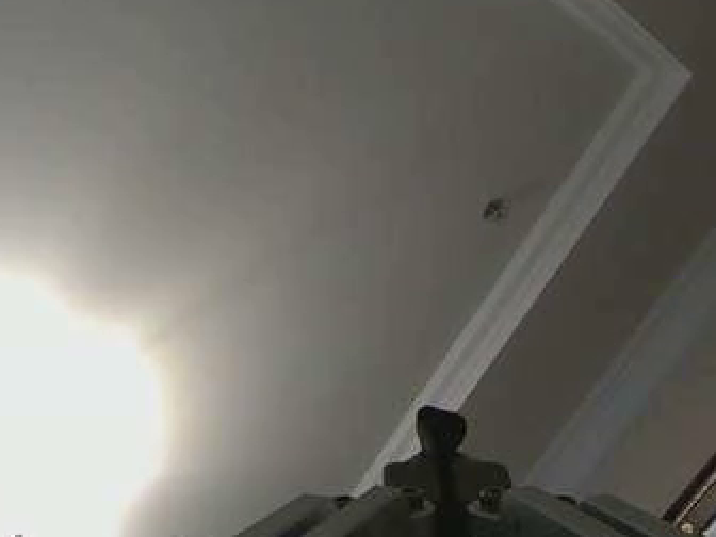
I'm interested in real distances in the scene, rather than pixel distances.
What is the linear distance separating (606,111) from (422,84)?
2.835 feet

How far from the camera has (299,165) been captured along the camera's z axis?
88.19 inches

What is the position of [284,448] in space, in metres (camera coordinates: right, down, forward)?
(-0.249, 0.621, 2.880)

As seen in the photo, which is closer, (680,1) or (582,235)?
(680,1)

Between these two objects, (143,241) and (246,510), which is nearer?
(143,241)

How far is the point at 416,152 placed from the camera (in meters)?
2.461

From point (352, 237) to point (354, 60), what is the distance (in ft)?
1.863

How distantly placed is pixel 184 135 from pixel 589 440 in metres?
2.597

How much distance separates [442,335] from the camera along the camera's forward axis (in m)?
3.040

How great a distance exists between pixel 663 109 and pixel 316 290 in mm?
1339

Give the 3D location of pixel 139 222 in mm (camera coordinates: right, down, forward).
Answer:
(-527, -110, 2061)

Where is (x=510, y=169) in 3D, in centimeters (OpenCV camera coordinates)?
(50.4, -32.5, 274.6)

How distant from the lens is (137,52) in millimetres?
1825

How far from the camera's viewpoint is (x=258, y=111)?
2076 mm

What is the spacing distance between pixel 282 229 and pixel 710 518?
2251 mm

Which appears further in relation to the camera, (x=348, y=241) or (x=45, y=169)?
(x=348, y=241)

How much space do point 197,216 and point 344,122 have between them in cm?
46.2

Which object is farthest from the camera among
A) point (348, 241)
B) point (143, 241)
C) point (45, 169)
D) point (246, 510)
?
point (246, 510)

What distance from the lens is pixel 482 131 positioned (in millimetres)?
2565

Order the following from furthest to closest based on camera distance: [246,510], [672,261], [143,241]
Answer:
[672,261] → [246,510] → [143,241]

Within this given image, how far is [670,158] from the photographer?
302.8cm

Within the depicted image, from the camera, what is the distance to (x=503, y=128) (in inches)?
103.03

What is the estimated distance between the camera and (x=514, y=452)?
3.563 metres
